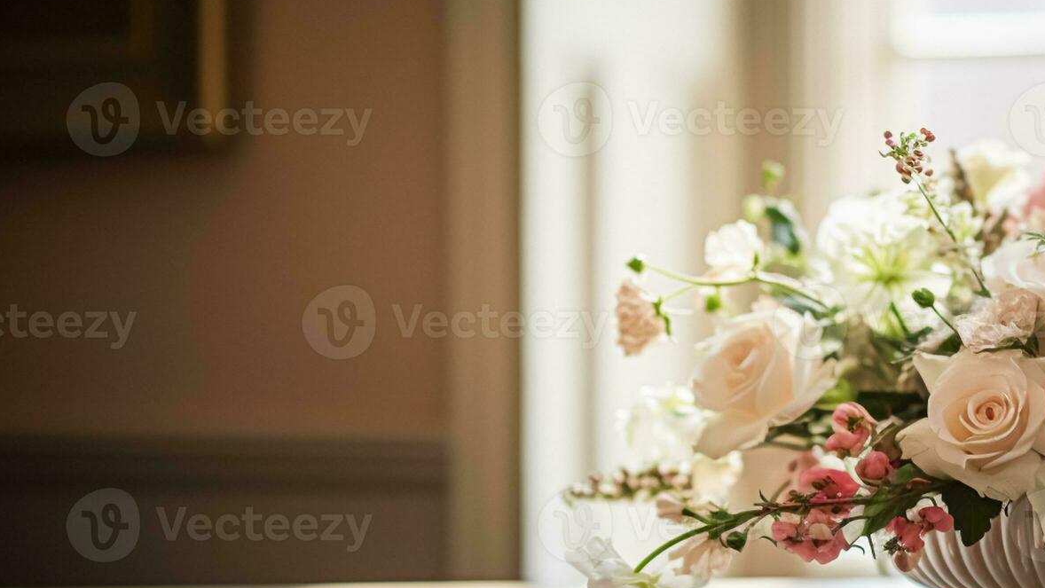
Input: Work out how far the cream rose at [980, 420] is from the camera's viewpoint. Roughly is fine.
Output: The depth is 90 centimeters.
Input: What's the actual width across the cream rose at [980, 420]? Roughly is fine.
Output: About 8 centimeters.
